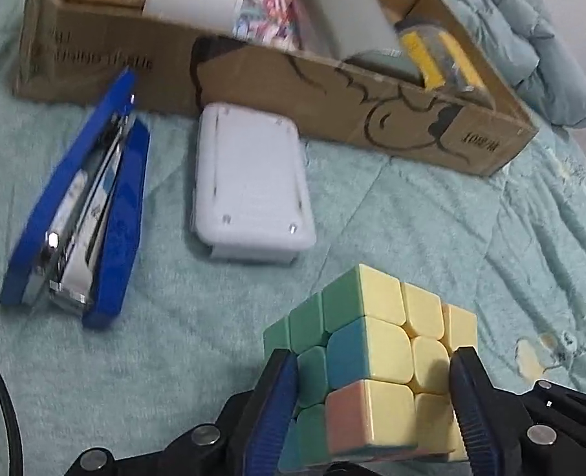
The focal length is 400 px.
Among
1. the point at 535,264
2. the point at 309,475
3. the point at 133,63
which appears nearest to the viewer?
the point at 309,475

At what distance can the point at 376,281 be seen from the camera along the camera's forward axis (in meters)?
0.117

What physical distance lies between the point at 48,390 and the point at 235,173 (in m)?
0.147

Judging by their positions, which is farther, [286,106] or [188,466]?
[286,106]

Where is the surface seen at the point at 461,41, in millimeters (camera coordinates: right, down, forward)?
(203, -256, 431)

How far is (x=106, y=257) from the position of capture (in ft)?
0.539

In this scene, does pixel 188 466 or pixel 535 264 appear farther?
pixel 535 264

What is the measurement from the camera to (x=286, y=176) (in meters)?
0.233

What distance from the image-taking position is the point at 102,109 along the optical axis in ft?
0.576

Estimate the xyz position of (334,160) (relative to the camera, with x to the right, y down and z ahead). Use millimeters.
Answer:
(30, -58, 294)

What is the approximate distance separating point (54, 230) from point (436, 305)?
0.144 metres

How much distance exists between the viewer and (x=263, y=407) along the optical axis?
0.091m

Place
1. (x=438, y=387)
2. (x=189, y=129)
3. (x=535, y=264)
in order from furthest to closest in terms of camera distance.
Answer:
(x=535, y=264)
(x=189, y=129)
(x=438, y=387)

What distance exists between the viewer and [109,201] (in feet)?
0.592

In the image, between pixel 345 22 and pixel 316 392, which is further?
pixel 345 22

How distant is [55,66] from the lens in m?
0.206

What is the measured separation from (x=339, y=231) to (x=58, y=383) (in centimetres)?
18.5

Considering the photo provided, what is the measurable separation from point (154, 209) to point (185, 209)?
0.059 ft

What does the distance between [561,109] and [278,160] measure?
0.638m

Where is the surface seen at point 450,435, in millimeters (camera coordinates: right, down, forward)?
(47, 62, 105)

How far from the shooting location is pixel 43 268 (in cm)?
13.3

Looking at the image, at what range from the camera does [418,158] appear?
0.341 meters

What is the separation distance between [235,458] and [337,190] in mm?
221
